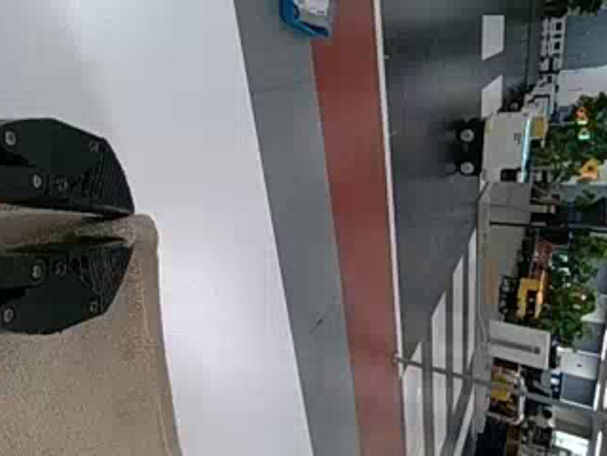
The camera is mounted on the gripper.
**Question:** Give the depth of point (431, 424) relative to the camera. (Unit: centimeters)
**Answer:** approx. 485.5 cm

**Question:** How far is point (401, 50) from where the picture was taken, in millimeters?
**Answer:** approx. 3056 mm

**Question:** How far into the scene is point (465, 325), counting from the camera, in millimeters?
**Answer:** approx. 6131 mm

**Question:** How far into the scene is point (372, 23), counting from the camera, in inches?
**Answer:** approx. 101.4 in

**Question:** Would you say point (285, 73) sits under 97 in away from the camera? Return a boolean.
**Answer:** true

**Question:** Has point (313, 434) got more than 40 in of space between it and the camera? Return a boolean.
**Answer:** true

